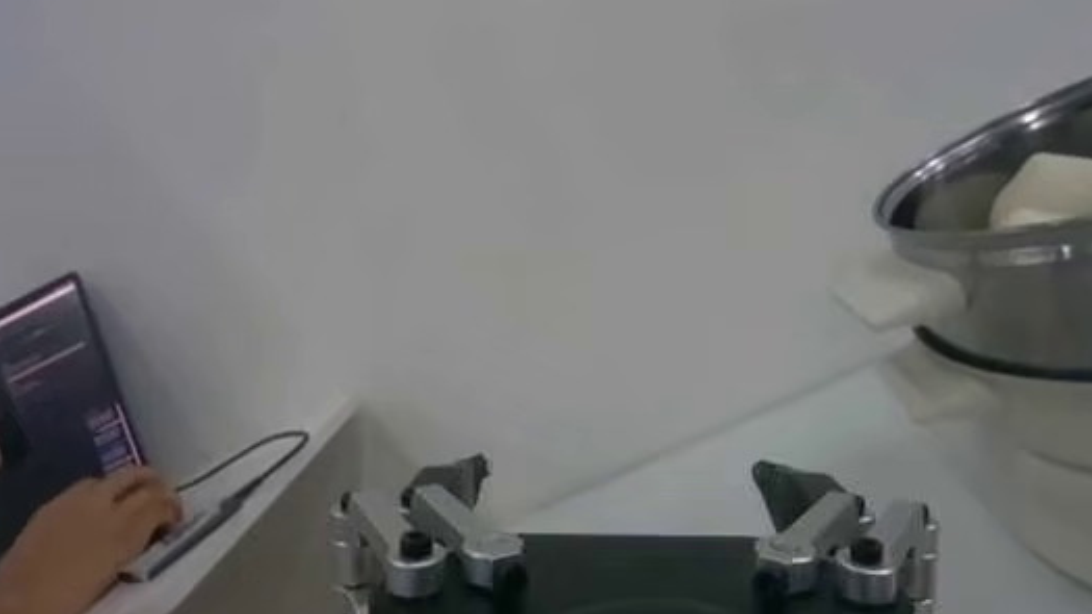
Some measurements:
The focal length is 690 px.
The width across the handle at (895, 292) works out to 6 cm.
